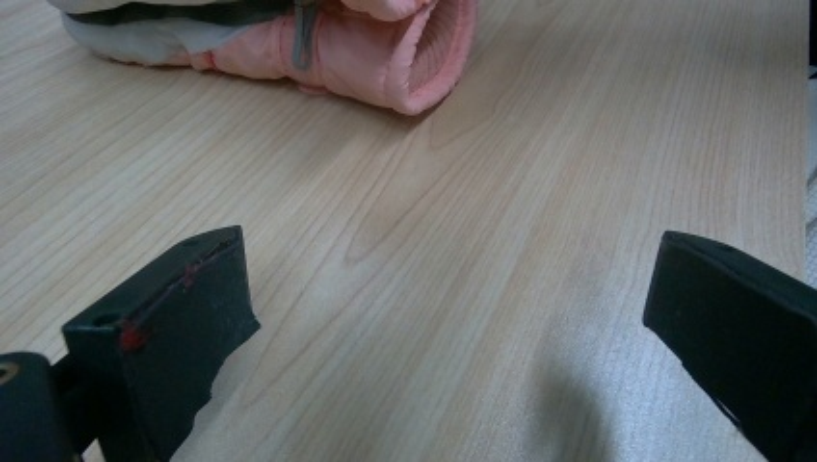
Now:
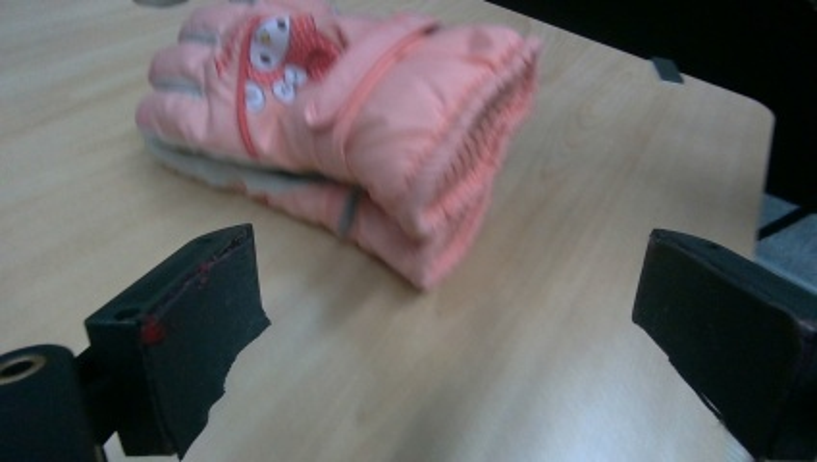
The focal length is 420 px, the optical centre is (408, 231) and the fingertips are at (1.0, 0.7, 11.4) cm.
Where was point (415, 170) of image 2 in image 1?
out of view
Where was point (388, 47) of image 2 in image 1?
out of view
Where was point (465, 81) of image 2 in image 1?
out of view
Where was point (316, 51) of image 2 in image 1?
out of view
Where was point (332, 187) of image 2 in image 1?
[283, 13]
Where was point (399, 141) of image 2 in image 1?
out of view
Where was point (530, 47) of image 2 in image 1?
out of view
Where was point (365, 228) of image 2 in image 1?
[325, 51]
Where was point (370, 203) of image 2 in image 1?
[326, 14]
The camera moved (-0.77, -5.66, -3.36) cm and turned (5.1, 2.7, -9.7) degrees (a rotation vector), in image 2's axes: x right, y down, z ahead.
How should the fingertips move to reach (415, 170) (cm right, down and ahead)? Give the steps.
Same point in image 1: out of view, so can't triangulate
Depth by eye ≈ 16.1 cm
Right of the camera = (x - centre x) * depth / focal length = (415 - 408) * 16.1 / 420 = 0.3 cm
Down from the camera = (y - centre y) * depth / focal length = (170 - 231) * 16.1 / 420 = -2.3 cm
From the fingertips = (right, down, depth) - fingertips = (0.3, -2.3, 16.1) - (1.0, 0.7, 11.4) = (-0.7, -3.0, 4.7) cm
Would the fingertips close on that exact spot? no
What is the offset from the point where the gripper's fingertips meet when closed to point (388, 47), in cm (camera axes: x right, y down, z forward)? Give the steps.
Same point in image 1: out of view, so can't triangulate
Depth by eye ≈ 17.9 cm
Right of the camera = (x - centre x) * depth / focal length = (388 - 408) * 17.9 / 420 = -0.9 cm
Down from the camera = (y - centre y) * depth / focal length = (47 - 231) * 17.9 / 420 = -7.8 cm
From the fingertips = (right, down, depth) - fingertips = (-0.9, -7.8, 17.9) - (1.0, 0.7, 11.4) = (-1.9, -8.5, 6.5) cm
Would the fingertips close on that exact spot? no
